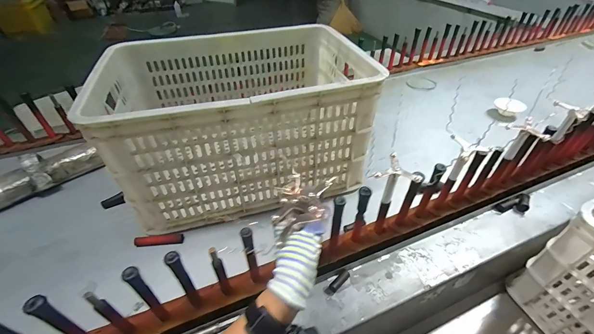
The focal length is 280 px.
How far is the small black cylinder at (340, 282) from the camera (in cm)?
52.1
